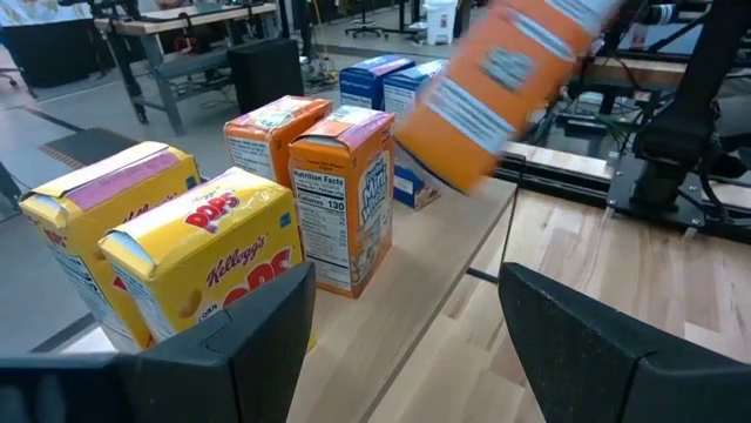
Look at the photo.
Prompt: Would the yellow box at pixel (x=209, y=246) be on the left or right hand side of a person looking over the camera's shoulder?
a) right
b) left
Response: b

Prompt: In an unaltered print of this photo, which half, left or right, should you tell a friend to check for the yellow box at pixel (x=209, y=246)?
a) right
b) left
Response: b

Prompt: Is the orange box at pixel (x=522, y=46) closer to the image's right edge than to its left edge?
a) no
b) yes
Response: b

